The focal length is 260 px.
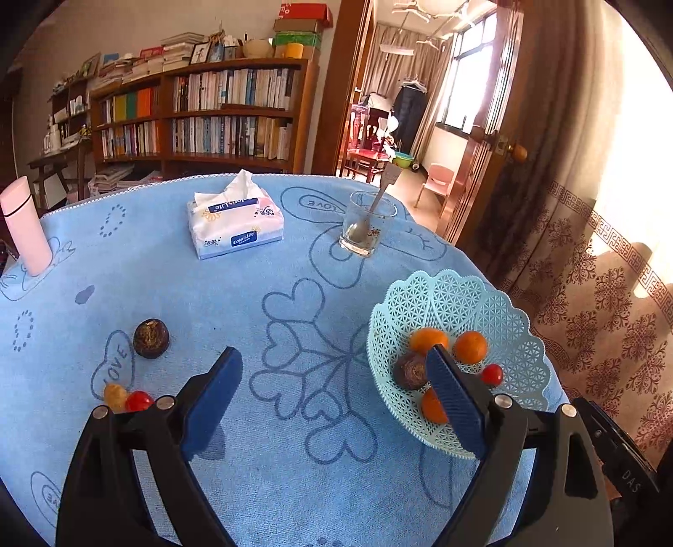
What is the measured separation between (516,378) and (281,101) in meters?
1.30

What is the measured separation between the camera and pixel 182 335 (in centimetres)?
22.8

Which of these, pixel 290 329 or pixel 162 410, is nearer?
pixel 162 410

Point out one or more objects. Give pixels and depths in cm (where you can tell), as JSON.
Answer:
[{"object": "pink bottle", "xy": [25, 227]}, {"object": "small yellow fruit", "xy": [115, 396]}, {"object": "red cherry tomato", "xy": [139, 400], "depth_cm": 15.1}, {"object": "tissue pack", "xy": [235, 221], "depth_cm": 31.3}, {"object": "pale green lattice basket", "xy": [496, 306], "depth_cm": 27.6}, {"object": "spoon", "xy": [367, 222], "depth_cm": 34.9}]

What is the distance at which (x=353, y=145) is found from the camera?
2.67m

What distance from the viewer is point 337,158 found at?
1334 millimetres

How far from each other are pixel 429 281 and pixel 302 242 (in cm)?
18.9

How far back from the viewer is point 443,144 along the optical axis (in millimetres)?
3381

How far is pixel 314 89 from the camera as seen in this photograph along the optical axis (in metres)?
1.04

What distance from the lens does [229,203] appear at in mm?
324

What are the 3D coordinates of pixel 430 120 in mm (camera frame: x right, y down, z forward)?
(1656, -2674, 3613)

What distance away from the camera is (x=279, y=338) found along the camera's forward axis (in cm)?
25.3

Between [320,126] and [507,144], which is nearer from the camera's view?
[507,144]

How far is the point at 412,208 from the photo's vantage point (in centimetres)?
267.5

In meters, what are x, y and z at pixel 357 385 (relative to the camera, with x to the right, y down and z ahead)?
(0.022, 0.102, 0.229)

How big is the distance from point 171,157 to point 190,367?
1.47 meters

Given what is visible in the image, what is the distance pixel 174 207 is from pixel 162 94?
1.26 m

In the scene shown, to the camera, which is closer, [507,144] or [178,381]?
[178,381]
